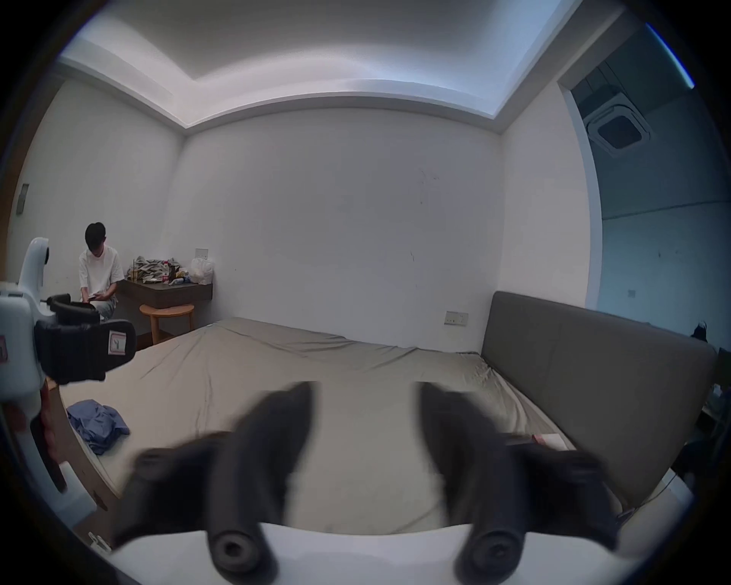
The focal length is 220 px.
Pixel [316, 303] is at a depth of 5.0 feet.
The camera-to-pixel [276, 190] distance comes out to 4.8 feet.
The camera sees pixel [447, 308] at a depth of 4.8 feet.
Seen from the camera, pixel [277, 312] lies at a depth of 5.1 feet.
